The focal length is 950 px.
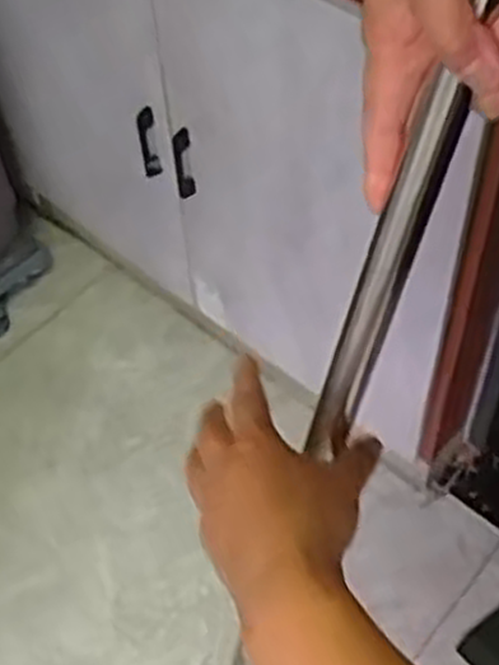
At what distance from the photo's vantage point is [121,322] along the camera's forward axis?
1.608 meters

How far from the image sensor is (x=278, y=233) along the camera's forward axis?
118.6 centimetres

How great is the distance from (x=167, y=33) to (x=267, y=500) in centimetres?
72.1

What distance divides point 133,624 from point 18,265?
1.998 ft

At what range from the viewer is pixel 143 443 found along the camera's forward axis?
1481 mm

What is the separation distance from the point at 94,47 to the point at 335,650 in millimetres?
1117

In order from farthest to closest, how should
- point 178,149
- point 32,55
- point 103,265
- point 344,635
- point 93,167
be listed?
point 103,265, point 93,167, point 32,55, point 178,149, point 344,635

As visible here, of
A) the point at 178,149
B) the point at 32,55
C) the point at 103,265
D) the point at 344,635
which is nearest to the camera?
the point at 344,635

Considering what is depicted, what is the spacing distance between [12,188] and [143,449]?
1.814ft

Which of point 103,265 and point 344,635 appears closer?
point 344,635

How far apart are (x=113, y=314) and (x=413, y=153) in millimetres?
1252

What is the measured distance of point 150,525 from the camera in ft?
4.619

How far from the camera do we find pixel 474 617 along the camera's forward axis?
1337 mm

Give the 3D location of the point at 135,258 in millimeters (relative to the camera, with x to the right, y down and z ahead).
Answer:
(-195, -128, 1637)

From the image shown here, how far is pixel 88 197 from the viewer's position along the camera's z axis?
5.204 feet

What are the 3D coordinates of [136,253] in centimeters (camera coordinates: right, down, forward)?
(-19.2, -13.6, 162.7)

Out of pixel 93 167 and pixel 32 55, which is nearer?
pixel 32 55

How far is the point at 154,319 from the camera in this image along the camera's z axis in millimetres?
1630

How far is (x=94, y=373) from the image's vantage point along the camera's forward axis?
1549 millimetres

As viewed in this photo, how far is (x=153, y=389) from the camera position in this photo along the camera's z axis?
61.00 inches

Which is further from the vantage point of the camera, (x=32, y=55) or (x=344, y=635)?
(x=32, y=55)

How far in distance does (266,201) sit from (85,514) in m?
0.564

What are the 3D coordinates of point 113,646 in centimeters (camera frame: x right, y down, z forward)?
(-17.9, 41.5, 130.5)
